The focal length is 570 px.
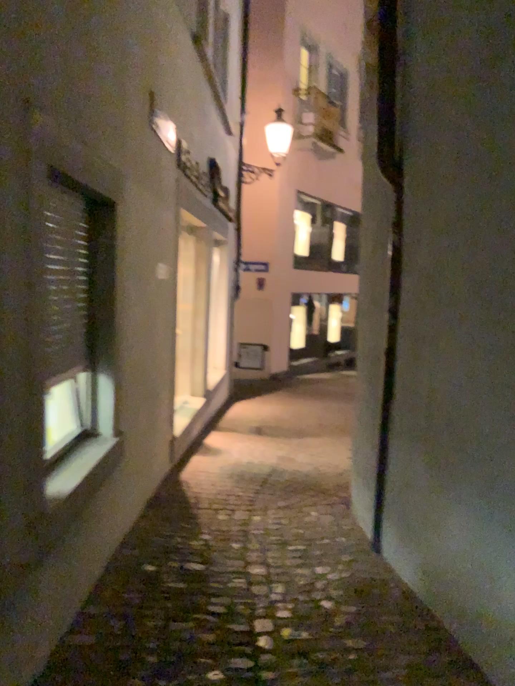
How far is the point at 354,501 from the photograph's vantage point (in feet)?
10.7

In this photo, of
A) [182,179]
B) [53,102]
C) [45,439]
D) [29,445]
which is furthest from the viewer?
[182,179]

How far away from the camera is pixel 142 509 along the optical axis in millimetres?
3689

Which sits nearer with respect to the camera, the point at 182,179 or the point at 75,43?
the point at 75,43

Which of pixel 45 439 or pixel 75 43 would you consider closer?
pixel 75 43

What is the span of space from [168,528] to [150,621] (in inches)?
41.3

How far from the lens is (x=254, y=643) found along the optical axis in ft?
7.36

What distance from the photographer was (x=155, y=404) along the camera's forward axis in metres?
4.20

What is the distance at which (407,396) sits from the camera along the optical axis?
2.74 metres

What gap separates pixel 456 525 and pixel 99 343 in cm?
182

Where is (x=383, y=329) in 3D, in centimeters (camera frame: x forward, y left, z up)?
(306, -68, 3)

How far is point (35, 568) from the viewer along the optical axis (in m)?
1.90

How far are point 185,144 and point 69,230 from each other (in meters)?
2.77

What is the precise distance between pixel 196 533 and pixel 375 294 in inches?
67.9

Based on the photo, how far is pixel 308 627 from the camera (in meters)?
2.37

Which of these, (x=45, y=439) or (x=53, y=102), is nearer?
(x=53, y=102)

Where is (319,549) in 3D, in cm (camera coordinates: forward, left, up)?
(317, -35, -118)

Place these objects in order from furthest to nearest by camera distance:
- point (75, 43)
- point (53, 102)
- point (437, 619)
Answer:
point (437, 619), point (75, 43), point (53, 102)

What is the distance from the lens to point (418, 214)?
2.60 meters

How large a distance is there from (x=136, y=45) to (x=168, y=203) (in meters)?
1.37

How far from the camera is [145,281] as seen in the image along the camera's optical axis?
3.67 m

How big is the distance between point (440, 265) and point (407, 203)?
1.59 ft

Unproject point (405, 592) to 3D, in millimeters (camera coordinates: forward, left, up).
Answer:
(2637, -684, -1183)
